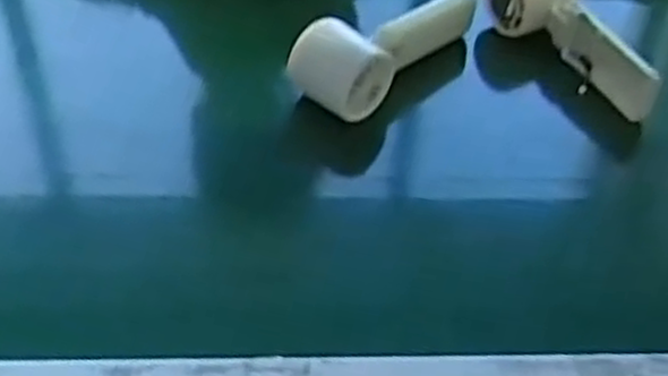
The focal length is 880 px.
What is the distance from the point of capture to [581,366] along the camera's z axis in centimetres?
47.6

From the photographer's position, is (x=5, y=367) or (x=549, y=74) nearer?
(x=5, y=367)

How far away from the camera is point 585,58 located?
0.67m

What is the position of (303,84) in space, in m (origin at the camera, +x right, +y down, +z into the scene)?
(-0.021, -0.072, 0.613)

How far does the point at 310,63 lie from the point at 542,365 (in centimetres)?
26.0

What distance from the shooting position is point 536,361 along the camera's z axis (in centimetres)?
47.4

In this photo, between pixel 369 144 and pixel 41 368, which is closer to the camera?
pixel 41 368

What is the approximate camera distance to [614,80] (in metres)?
0.64

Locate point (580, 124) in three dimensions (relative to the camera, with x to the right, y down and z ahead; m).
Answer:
(0.202, -0.052, 0.710)

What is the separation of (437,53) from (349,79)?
0.14m

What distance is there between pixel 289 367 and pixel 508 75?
36.9 cm

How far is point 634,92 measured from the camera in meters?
0.63

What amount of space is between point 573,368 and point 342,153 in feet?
0.85

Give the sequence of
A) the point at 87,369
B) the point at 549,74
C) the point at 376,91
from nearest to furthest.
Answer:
the point at 87,369 < the point at 376,91 < the point at 549,74

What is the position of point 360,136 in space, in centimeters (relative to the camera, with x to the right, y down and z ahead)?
(2.0, -3.9, 65.7)

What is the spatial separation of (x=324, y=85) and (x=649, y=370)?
282 millimetres

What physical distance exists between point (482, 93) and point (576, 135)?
89mm

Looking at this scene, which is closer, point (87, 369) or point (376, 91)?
point (87, 369)

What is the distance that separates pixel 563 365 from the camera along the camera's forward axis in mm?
476

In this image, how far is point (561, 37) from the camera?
681 mm

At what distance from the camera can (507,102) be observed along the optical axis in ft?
2.45

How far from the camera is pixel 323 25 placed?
607mm

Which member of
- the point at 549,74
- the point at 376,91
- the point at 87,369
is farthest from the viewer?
the point at 549,74
